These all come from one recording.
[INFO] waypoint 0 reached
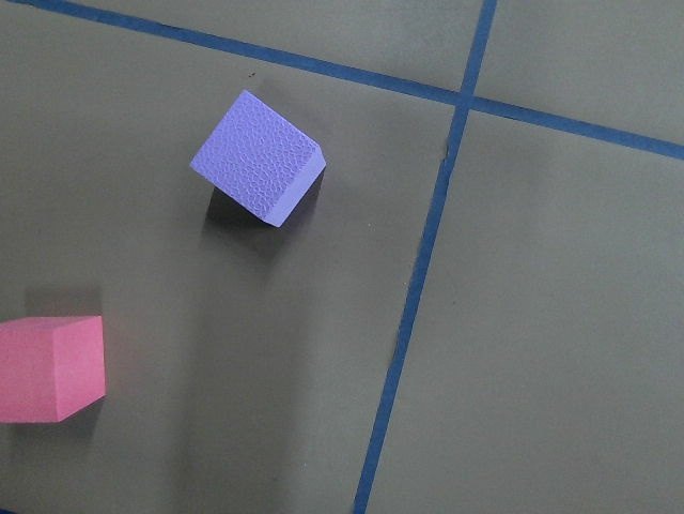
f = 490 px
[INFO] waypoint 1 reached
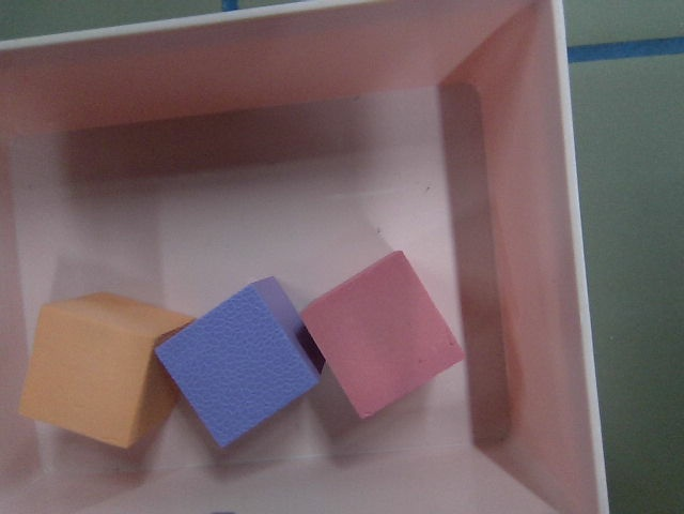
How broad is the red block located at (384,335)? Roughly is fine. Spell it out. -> six centimetres
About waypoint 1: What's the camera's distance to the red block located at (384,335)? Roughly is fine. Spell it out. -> twenty-five centimetres
